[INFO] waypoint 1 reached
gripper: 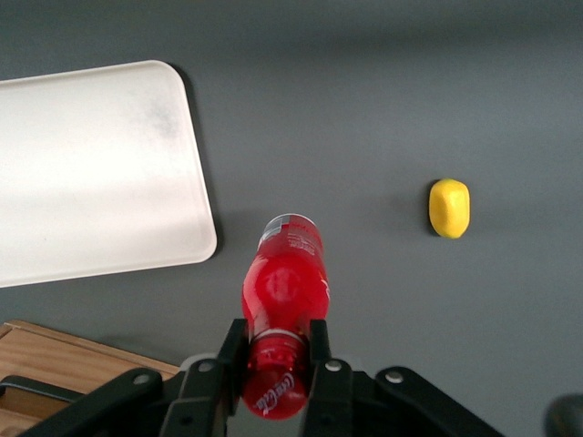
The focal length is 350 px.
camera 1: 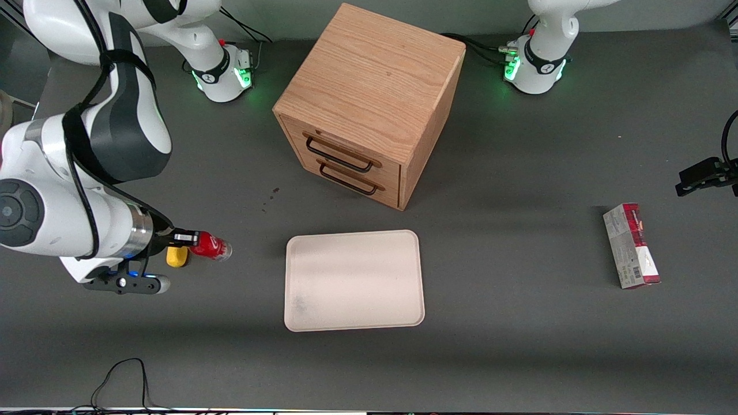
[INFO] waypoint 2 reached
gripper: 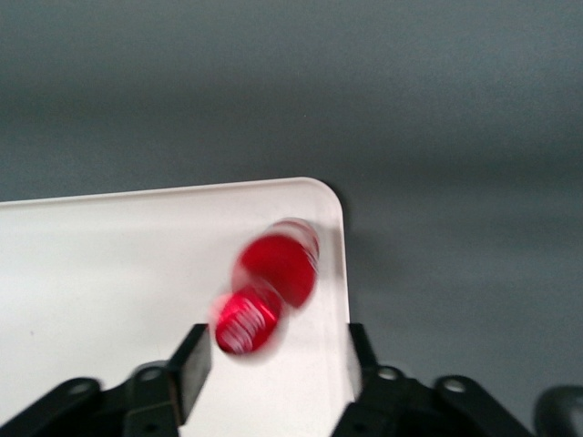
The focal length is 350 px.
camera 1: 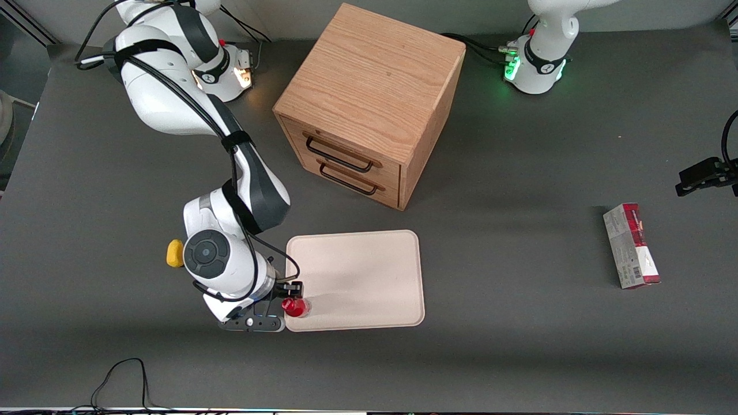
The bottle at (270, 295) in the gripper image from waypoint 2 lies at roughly 0.146 m from the camera.
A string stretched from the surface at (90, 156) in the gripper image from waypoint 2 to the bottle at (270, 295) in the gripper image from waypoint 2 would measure 0.264 m.
